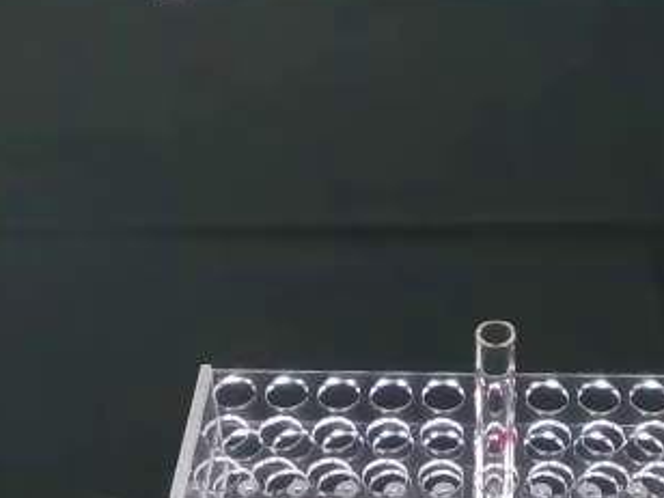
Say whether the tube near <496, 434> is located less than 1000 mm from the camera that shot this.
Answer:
yes
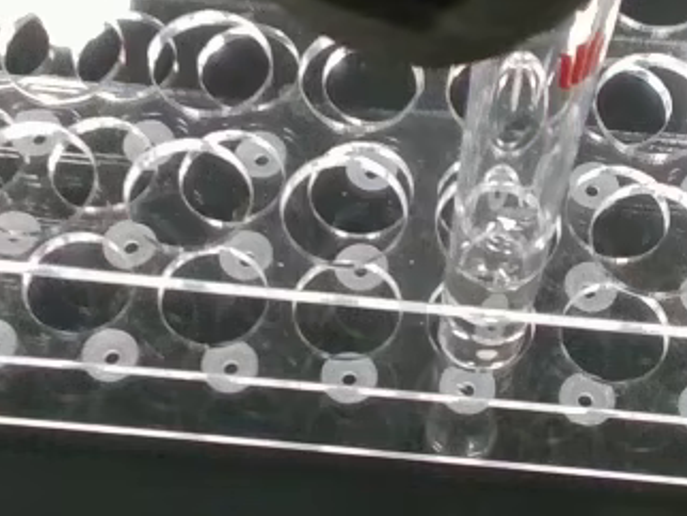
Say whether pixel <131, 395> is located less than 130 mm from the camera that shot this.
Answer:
no
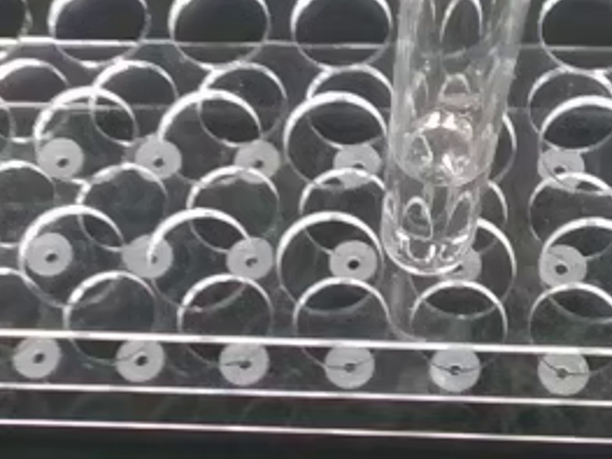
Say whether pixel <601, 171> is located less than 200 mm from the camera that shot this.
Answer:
no
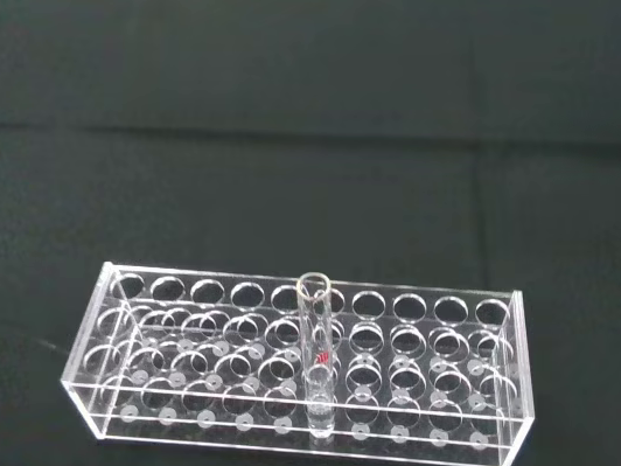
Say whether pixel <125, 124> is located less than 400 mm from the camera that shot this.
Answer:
no
